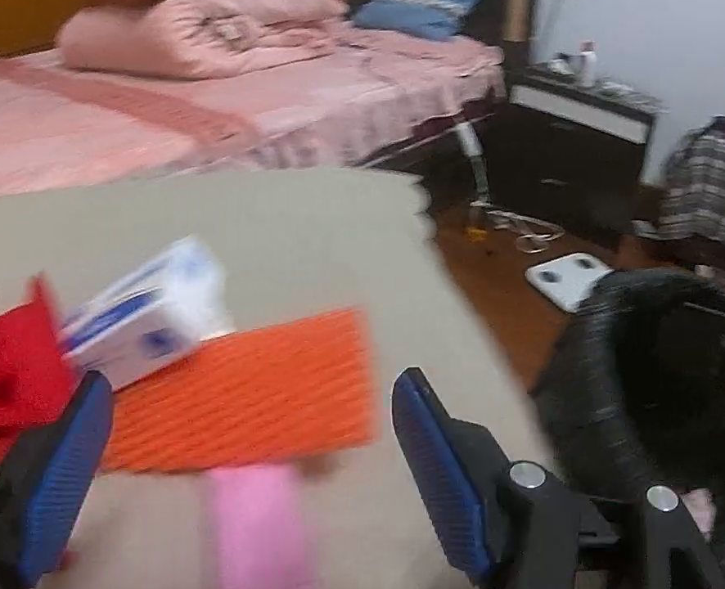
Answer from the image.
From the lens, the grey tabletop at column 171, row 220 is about 41.5 cm away.
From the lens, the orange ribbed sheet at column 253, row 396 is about 21.1 cm away.
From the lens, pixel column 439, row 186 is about 148.5 cm away.
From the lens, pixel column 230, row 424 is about 21.0 cm away.
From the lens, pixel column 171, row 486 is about 21.7 cm away.
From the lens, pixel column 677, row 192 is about 135.5 cm away.
